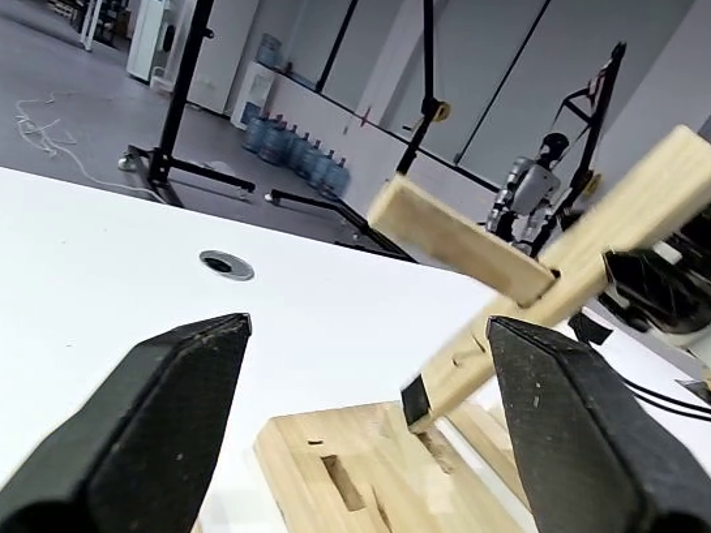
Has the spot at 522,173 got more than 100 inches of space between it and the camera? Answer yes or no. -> No
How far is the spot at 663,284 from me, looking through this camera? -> 0.211 metres
